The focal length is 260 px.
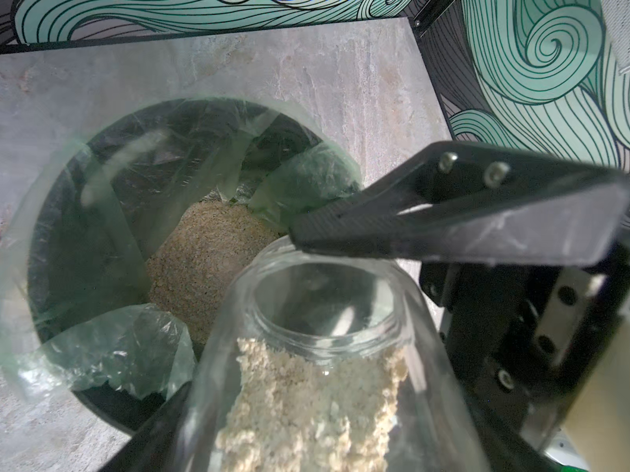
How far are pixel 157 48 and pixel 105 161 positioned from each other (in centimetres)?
34.6

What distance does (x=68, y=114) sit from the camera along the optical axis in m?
0.344

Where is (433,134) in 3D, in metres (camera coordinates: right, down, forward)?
(0.268, -0.214, 0.593)

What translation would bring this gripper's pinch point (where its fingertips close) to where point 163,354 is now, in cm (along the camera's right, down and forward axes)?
(-9.5, 1.6, 6.9)

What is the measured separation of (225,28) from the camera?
0.450 m

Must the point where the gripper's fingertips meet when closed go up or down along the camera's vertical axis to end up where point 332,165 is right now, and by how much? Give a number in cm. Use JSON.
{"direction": "up", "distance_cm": 10.0}

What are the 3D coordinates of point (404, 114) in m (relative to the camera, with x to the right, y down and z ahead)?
(0.191, -0.242, 0.564)

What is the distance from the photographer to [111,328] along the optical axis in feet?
0.466

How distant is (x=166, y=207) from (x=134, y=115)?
0.251ft

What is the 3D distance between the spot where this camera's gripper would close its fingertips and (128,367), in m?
0.115

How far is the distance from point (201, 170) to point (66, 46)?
35.7 centimetres

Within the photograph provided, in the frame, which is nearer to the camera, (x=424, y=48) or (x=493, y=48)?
(x=493, y=48)

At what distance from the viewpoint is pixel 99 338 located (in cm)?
13.4

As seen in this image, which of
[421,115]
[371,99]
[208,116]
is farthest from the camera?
[421,115]

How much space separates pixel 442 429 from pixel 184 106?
184 millimetres

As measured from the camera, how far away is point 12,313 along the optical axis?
11.5 cm

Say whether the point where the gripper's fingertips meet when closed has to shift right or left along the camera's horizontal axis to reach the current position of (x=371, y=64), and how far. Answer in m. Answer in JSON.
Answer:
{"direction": "right", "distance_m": 0.114}

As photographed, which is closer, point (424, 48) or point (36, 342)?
point (36, 342)

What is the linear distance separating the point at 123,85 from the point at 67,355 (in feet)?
1.246

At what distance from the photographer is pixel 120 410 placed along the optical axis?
0.133 meters

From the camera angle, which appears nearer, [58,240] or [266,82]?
[58,240]

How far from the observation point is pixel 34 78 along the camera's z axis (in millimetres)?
336

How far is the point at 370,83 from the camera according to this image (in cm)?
53.8

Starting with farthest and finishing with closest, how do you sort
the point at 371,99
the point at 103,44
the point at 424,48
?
the point at 424,48, the point at 371,99, the point at 103,44

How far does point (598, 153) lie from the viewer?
486mm

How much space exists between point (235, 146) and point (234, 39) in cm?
35.5

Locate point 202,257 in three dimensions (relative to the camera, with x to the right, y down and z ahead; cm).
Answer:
(-14.2, 2.7, 34.0)
